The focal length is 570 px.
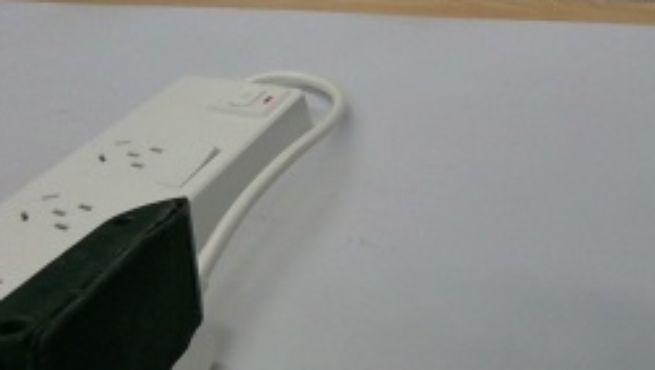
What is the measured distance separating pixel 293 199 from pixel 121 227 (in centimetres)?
19.2

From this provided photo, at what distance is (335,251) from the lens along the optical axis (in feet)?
0.80

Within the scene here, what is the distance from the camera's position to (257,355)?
209mm

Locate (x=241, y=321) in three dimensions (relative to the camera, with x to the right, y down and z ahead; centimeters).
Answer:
(-3.2, 5.2, 22.3)

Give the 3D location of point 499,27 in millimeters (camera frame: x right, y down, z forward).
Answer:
(122, -112, 387)

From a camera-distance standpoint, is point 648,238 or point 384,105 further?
point 384,105

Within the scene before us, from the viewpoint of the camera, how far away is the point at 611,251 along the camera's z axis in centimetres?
21.0

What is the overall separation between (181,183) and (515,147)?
0.16 meters

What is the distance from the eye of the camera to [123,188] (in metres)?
0.27

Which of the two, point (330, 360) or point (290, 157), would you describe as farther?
point (290, 157)

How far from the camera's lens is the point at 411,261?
0.23 m

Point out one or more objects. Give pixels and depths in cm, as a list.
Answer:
- strip (82, 207): 26.2 cm

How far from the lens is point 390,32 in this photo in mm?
409

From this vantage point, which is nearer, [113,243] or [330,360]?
[113,243]

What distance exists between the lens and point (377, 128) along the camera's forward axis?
1.027 feet

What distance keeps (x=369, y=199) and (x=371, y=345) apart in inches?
3.20

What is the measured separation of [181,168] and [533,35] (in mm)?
246

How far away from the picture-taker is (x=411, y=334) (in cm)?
20.2
